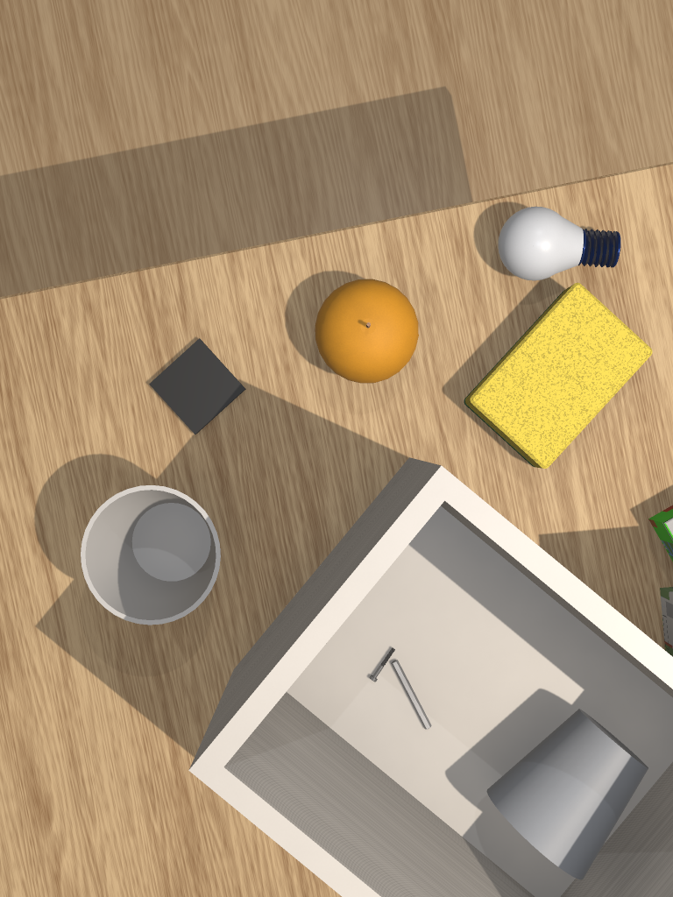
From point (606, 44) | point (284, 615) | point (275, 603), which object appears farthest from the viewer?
point (606, 44)

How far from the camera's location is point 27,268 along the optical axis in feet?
5.289

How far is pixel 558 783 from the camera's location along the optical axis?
0.649m

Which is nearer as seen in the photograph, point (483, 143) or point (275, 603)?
point (275, 603)

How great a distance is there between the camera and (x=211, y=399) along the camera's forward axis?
71.3 cm

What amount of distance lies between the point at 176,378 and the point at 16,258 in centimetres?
101.9

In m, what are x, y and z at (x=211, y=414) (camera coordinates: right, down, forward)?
(-0.090, -0.024, 0.713)

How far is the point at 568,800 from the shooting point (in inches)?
25.34

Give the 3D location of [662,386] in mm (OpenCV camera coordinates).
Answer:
(236, -45, 720)

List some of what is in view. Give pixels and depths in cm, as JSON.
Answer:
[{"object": "cup", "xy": [150, 554], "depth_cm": 71.7}, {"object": "tile", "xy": [197, 386], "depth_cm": 71.3}]

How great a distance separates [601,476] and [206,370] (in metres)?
0.296

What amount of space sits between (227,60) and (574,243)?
3.625 ft

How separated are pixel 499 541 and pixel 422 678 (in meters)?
0.249

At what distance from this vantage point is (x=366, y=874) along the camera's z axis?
0.515 metres

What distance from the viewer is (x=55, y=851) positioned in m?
0.723

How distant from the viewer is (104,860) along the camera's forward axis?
72.3 cm

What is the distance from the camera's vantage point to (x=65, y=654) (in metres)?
0.722

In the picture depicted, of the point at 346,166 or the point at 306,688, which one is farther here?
the point at 346,166
